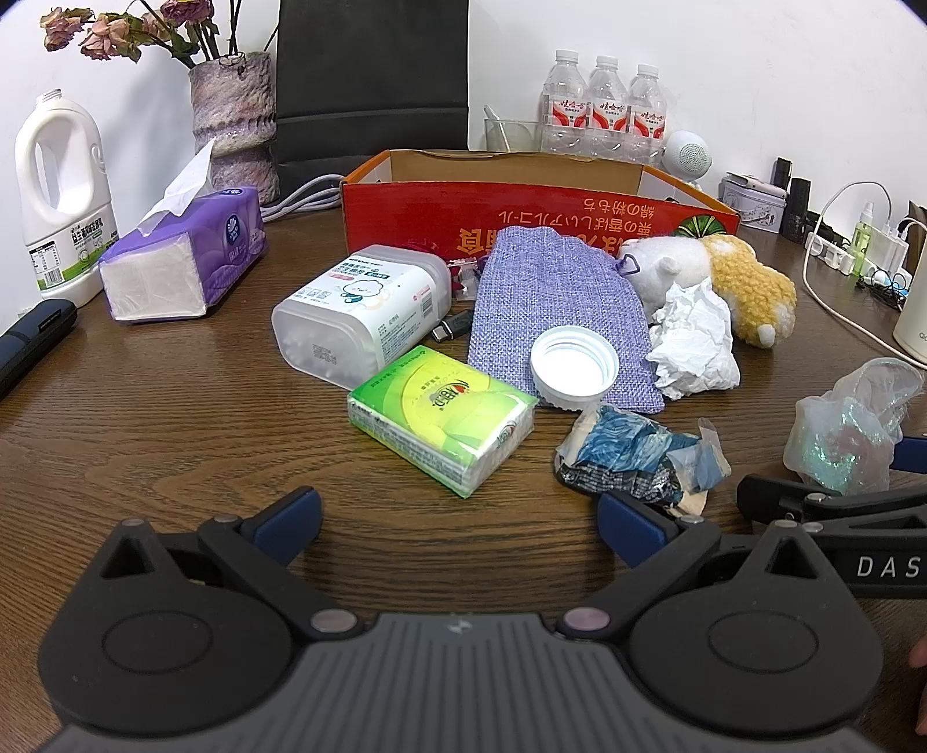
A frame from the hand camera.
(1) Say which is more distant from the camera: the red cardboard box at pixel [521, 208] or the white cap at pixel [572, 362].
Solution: The red cardboard box.
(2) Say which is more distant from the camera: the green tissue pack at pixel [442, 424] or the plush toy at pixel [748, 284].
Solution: The plush toy.
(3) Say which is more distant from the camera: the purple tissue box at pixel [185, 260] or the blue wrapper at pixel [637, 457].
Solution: The purple tissue box.
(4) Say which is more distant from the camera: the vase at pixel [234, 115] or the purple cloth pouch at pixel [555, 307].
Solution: The vase.
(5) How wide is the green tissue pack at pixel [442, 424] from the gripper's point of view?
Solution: 6.5cm.
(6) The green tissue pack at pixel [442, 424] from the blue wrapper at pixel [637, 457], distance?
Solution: 7.5cm.
